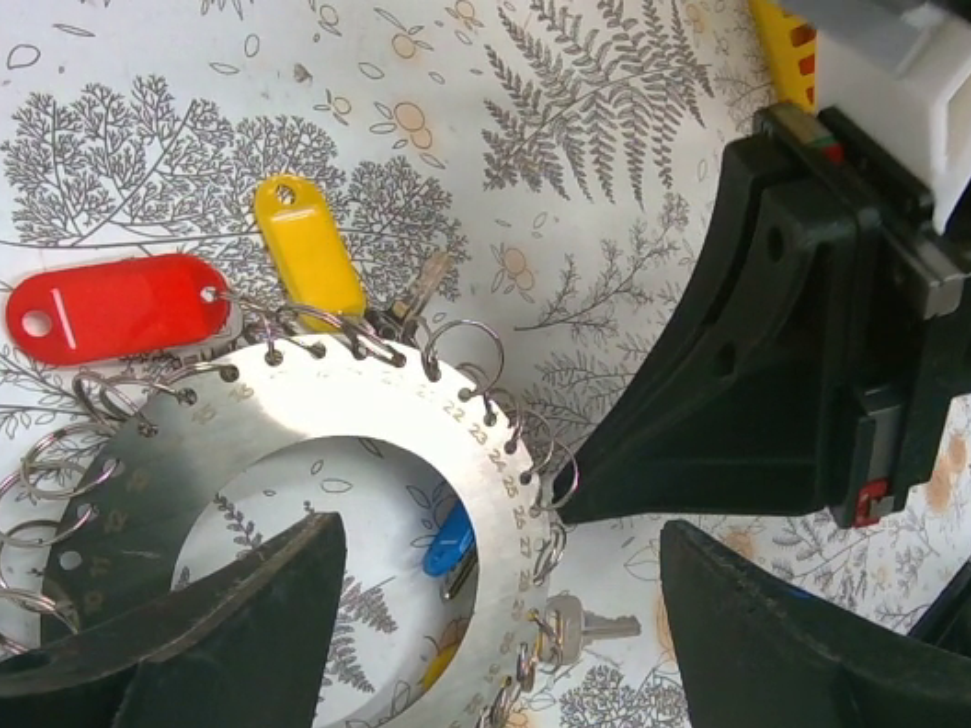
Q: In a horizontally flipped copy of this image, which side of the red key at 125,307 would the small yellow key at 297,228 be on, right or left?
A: left
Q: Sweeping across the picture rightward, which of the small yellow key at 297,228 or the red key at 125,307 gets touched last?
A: the small yellow key
